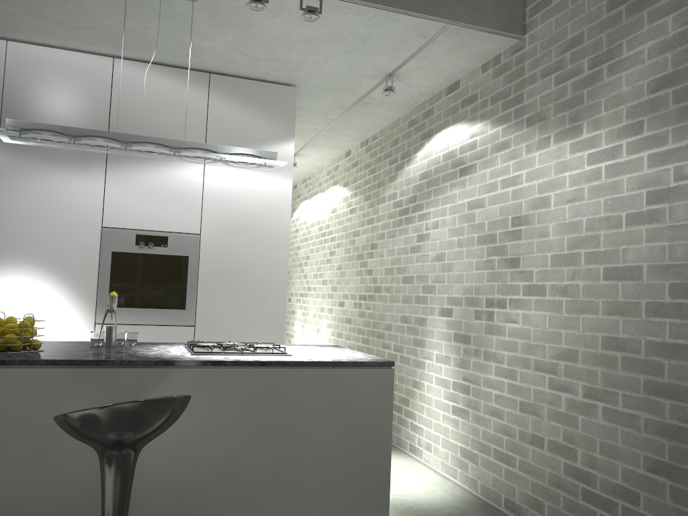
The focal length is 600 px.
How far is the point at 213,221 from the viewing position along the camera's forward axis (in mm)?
4591

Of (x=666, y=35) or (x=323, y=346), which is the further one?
(x=323, y=346)

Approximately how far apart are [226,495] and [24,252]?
2.50 metres

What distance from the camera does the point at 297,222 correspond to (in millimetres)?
8987

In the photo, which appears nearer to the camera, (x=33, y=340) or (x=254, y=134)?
(x=33, y=340)

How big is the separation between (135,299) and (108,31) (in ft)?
6.11

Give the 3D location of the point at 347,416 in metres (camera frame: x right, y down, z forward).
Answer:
(0.01, 0.76, 2.88)

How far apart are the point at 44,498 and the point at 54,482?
7 cm

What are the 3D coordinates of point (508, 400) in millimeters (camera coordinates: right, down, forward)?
(1029, 894, 3732)

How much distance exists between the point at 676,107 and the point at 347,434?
7.00 ft

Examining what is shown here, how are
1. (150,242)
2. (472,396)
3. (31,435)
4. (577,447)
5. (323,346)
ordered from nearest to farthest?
(31,435), (577,447), (323,346), (472,396), (150,242)

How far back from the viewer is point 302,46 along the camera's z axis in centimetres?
411

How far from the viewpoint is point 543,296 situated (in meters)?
3.47

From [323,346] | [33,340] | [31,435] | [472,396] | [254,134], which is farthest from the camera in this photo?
[254,134]

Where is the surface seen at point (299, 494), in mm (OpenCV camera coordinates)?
(-206, 1106, 2783)

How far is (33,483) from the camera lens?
2.42 meters

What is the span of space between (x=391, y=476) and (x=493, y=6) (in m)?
3.28

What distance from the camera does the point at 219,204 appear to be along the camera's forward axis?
4609 millimetres

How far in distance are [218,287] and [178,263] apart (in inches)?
14.0

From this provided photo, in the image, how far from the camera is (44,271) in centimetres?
418

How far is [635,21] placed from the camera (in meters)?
2.94

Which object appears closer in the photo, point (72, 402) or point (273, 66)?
point (72, 402)

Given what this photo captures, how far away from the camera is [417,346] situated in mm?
4960
